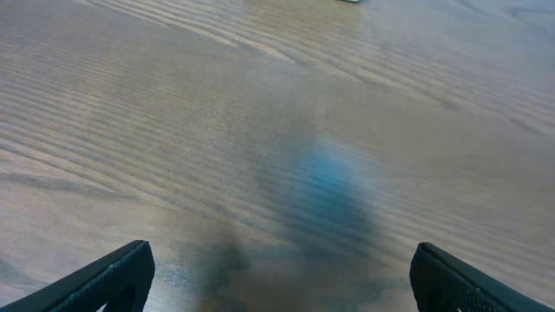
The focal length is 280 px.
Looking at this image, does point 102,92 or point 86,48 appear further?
point 86,48

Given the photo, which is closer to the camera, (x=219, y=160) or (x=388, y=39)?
(x=219, y=160)

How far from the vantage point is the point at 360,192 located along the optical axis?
0.744 feet

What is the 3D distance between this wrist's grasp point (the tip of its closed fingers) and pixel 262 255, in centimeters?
10.3

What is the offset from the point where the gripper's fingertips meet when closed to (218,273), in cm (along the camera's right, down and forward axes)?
(-3.8, 4.2, 8.7)

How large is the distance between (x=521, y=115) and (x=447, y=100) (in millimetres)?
89

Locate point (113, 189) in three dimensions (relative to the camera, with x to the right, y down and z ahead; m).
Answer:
(-0.118, 0.023, 0.199)

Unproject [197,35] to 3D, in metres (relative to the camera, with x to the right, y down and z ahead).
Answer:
(-0.086, -0.126, 0.291)

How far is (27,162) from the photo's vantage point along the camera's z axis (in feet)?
0.653

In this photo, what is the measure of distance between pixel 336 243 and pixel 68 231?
0.180 m

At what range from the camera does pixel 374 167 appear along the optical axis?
0.791ft

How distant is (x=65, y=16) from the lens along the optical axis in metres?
0.277

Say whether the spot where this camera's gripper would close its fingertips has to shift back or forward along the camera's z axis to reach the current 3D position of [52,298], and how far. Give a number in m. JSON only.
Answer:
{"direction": "back", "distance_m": 0.036}

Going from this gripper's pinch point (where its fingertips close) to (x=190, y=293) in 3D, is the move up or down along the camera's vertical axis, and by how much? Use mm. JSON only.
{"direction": "down", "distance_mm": 51}

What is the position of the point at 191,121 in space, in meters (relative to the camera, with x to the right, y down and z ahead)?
(-0.074, -0.029, 0.237)

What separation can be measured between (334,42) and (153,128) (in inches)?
8.58

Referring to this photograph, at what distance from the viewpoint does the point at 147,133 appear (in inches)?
8.86

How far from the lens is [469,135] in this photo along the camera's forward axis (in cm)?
27.8

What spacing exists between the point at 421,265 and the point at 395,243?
13.3 cm

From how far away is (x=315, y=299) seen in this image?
0.600 feet

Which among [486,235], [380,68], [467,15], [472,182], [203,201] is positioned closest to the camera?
[203,201]

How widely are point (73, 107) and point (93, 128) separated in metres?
0.028

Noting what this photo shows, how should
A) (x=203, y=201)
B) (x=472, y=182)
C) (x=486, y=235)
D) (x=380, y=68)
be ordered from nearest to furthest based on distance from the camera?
(x=203, y=201), (x=486, y=235), (x=472, y=182), (x=380, y=68)

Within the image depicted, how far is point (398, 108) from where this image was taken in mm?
281

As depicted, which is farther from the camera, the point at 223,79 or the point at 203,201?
the point at 223,79

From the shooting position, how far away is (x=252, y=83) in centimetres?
26.9

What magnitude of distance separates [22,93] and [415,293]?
0.302 metres
